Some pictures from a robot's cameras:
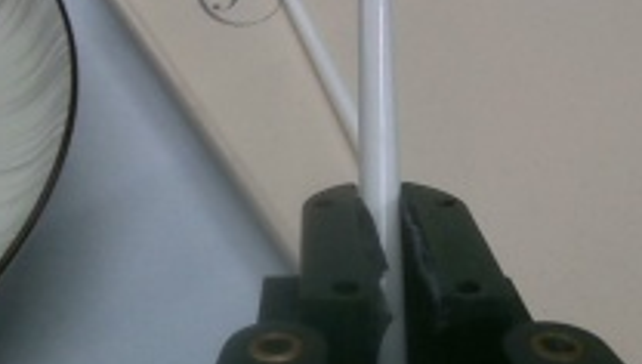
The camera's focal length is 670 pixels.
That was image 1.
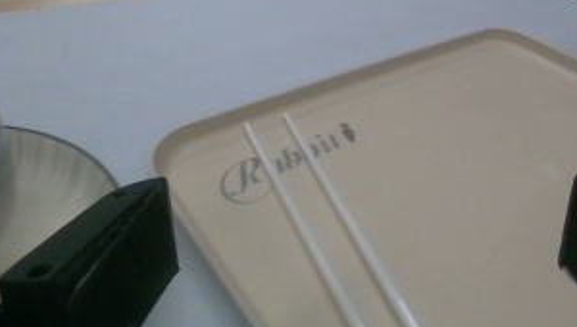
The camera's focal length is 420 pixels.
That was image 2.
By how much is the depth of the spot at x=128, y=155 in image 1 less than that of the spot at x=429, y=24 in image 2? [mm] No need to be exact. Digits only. 241
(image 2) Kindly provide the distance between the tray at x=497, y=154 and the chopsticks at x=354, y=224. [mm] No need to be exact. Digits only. 123
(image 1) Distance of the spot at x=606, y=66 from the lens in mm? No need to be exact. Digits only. 259
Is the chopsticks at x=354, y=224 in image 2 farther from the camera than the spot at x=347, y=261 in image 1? Yes.
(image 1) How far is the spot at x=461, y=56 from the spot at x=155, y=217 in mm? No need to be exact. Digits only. 125
